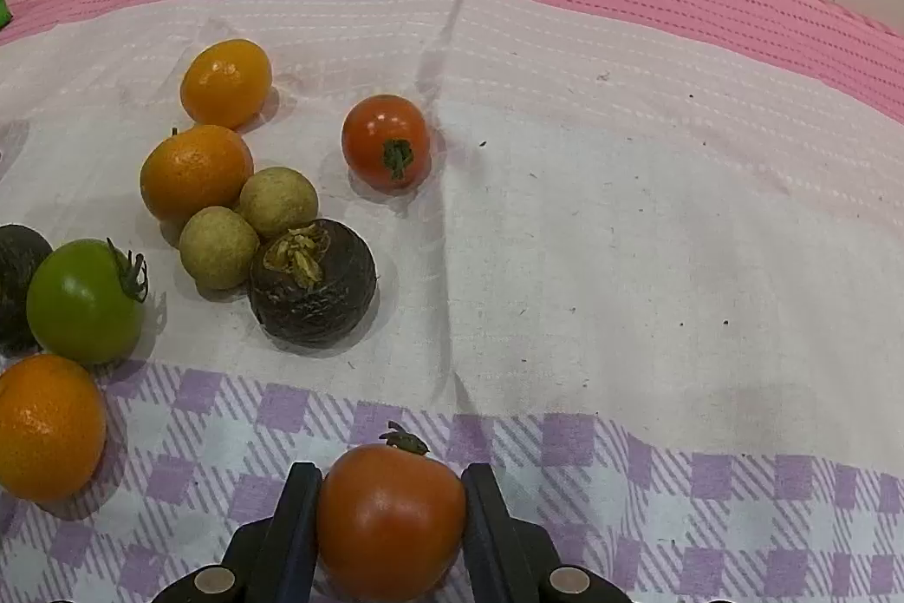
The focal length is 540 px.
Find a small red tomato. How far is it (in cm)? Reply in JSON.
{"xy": [382, 131], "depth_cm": 15.8}
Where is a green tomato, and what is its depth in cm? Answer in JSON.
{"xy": [88, 291], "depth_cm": 13.0}
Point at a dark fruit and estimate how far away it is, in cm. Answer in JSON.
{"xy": [11, 252], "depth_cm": 14.3}
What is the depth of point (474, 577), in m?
0.10
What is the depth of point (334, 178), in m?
0.18
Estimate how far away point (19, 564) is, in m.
0.12
